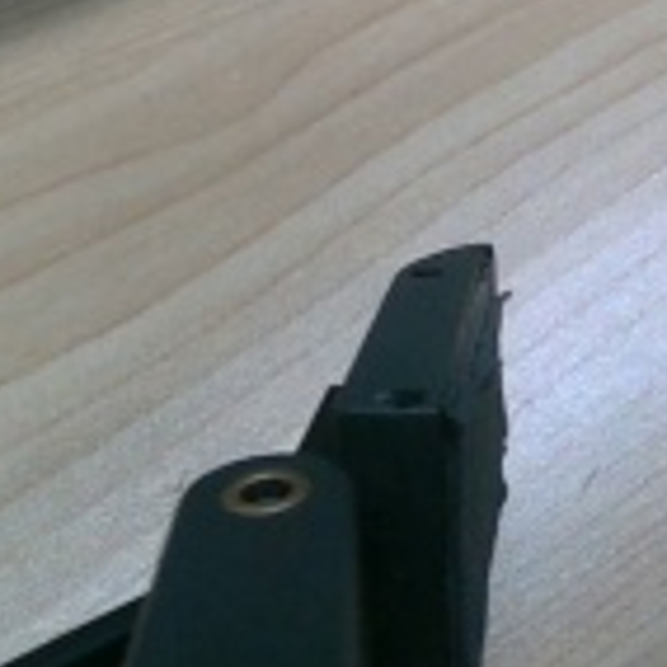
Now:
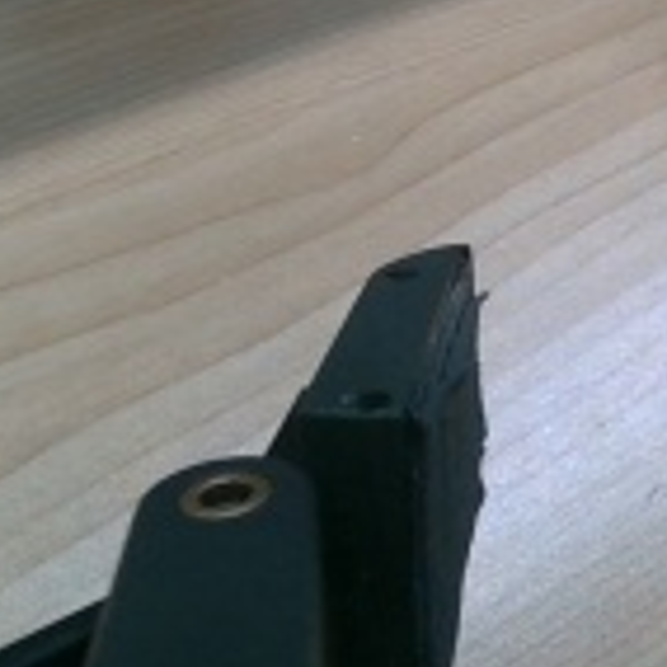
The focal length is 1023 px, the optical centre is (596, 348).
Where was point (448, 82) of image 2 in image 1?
[346, 4]
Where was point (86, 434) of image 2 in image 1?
out of view
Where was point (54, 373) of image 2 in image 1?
out of view
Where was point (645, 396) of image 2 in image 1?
[585, 364]
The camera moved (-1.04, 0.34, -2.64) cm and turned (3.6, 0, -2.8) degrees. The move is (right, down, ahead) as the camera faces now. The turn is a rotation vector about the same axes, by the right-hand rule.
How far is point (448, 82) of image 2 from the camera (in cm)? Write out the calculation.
Same point in image 1: (346, 4)
Lens distortion: small
With the camera's turn undone = (346, 4) rotated by (-3.6, 0, 2.8) degrees = (366, 63)
Parallax in x = 366 - 448 = -82 px
Pixels from centre = 366 - 596 = -230 px
Depth = (focal length · move right - pixels from centre · move ahead) / parallax = (1023 · (-1.04) - (-230) · (-2.64)) / (-82) = (-1063.92 - 607.2) / (-82) = -1671.12 / (-82) = 20.4 cm
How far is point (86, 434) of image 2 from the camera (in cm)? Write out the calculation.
Same point in image 1: out of view, so can't triangulate
Estimated depth ≈ 15.4 cm
